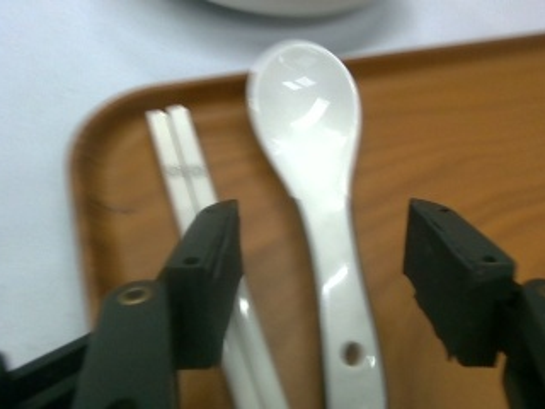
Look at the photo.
Input: Need to know the nearer one: the rounded rectangular wooden tray at <523, 145> or the spot at pixel <353, 109>.
[A] the spot at pixel <353, 109> [B] the rounded rectangular wooden tray at <523, 145>
Output: [A]
Input: Calculate the distance from the rounded rectangular wooden tray at <523, 145> to the glossy white ceramic soup spoon at <314, 171>.
[A] 8.3 inches [B] 4.6 inches
Output: [B]
Input: Depth to the glossy white ceramic soup spoon at <314, 171>, please.
[A] 4.8 inches [B] 7.9 inches
Output: [A]
Input: does the camera sit more than 3.9 inches from the spot at pixel <297, 142>
[A] No [B] Yes
Output: [B]
